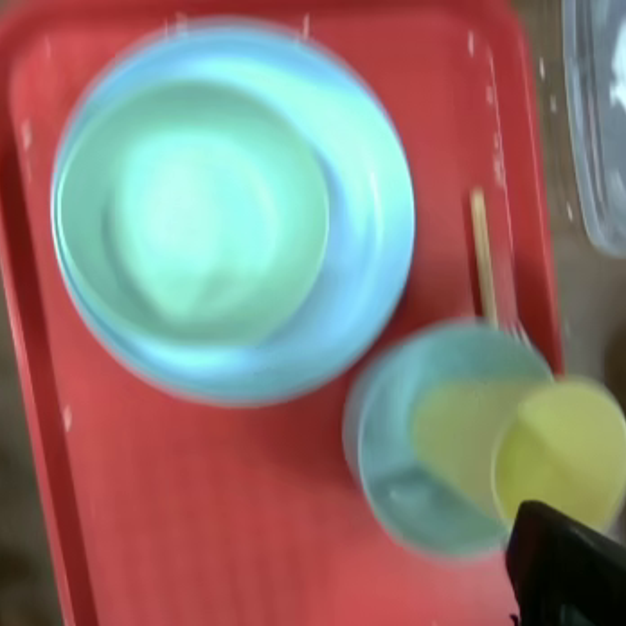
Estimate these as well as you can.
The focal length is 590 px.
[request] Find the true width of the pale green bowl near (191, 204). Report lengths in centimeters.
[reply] around 14.3 centimeters
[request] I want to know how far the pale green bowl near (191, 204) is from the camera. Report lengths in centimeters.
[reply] around 30.1 centimeters
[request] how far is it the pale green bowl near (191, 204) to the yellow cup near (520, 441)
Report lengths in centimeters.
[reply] around 19.3 centimeters
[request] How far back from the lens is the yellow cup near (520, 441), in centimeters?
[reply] around 25.9 centimeters
